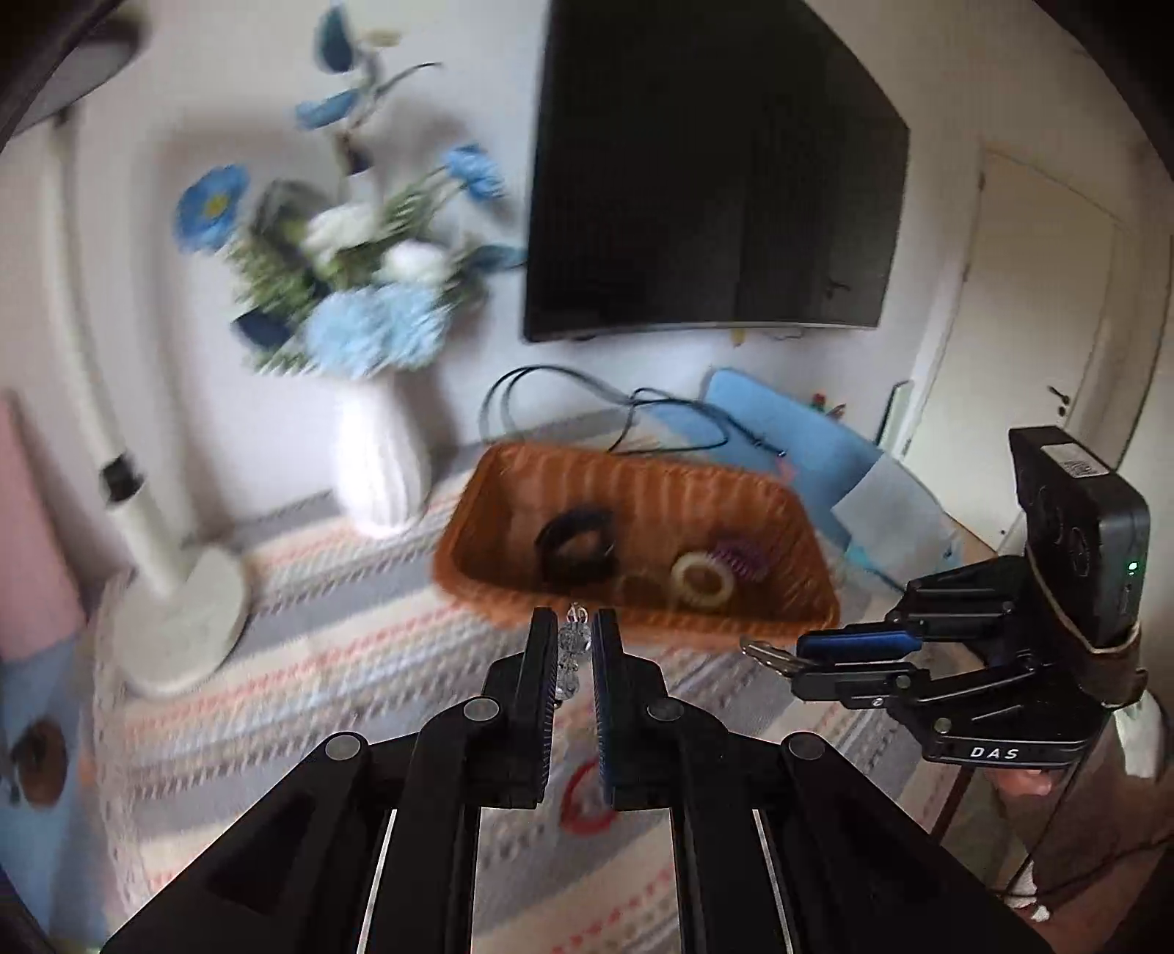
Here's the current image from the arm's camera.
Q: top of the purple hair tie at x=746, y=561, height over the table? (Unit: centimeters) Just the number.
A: 3.0
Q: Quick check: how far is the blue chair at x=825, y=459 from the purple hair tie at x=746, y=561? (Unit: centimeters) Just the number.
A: 27.0
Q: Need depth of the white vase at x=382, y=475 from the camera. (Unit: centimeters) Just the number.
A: 34.7
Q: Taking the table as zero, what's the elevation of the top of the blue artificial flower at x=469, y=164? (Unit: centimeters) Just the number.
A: 32.0
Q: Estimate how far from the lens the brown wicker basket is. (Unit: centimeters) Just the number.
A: 42.4
